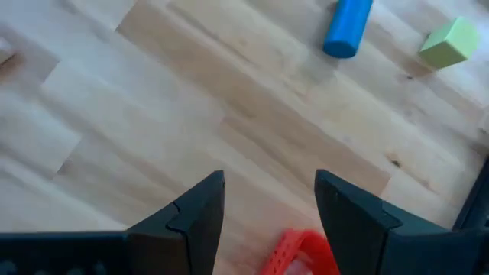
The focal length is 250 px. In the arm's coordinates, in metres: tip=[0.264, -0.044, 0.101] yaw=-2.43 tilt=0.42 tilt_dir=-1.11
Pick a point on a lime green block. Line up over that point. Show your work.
Lime green block: pixel (448, 48)
Spot straight below the gripper: (247, 165)
Gap right in the image ≈ 0.189 m
Gap up in the image ≈ 0.110 m
Image right, in the arm's axes = (cos(yaw), sin(yaw)) = (cos(-2.43), sin(-2.43)) = (-0.757, -0.653)
Image up, in the arm's axes = (-sin(yaw), cos(yaw)) = (0.653, -0.757)
Move = gap right · image right + gap up · image up = 0.189 · (-0.757, -0.653) + 0.110 · (0.653, -0.757) = (-0.071, -0.207) m
Goal = tip + move = (0.264, -0.044) + (-0.071, -0.207) = (0.193, -0.251) m
Distance to move = √((-0.071)² + (-0.207)²) = 0.219 m
Lined up already (within 0.02 m)? 0.219 ≥ 0.02, so no
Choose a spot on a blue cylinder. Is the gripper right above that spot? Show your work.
Blue cylinder: pixel (347, 27)
Spot straight below the gripper: (247, 165)
Gap right in the image ≈ 0.085 m
Gap up in the image ≈ 0.120 m
Image right, in the arm's axes = (cos(yaw), sin(yaw)) = (cos(-2.43), sin(-2.43)) = (-0.757, -0.653)
Image up, in the arm's axes = (-sin(yaw), cos(yaw)) = (0.653, -0.757)
Move = gap right · image right + gap up · image up = 0.085 · (-0.757, -0.653) + 0.120 · (0.653, -0.757) = (0.014, -0.146) m
Goal = tip + move = (0.264, -0.044) + (0.014, -0.146) = (0.278, -0.190) m
Distance to move = √(0.014² + (-0.146)²) = 0.147 m
Lined up (within 0.02 m)? 0.147 ≥ 0.02, so no
